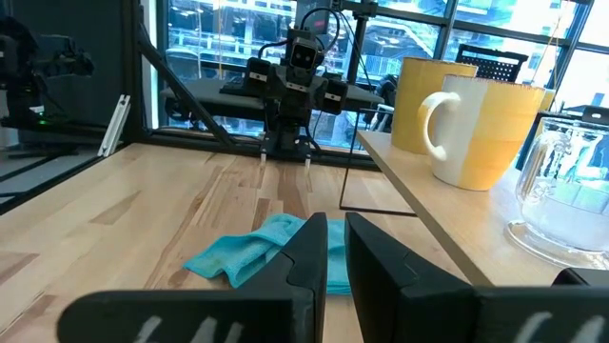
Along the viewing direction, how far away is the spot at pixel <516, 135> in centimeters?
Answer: Around 27.4 cm
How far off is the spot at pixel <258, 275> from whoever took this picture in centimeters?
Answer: Around 6.3 cm
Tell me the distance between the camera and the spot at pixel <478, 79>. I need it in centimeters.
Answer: Around 26.5 cm
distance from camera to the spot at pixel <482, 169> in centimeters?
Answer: Around 28.9 cm
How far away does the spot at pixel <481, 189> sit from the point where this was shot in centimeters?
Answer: Around 30.4 cm
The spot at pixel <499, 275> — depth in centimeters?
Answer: Around 17.3 cm
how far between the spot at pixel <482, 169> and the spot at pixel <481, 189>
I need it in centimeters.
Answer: Around 2.5 cm
